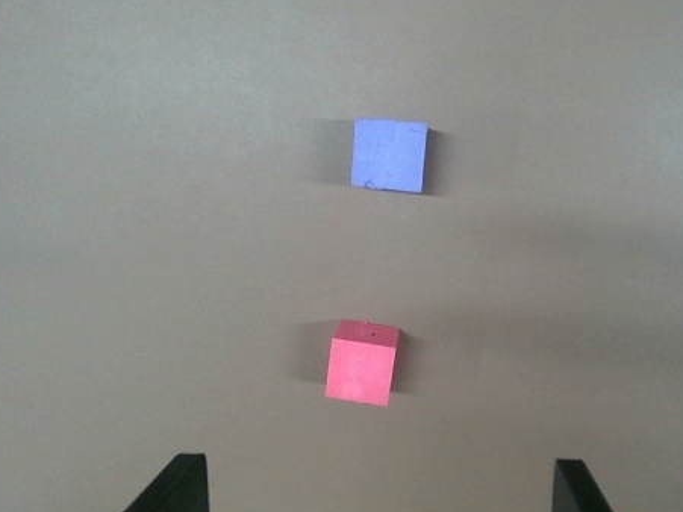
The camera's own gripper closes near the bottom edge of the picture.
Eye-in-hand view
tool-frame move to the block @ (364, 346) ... 4.0 cm left / 4.1 cm down / 37.8 cm forward
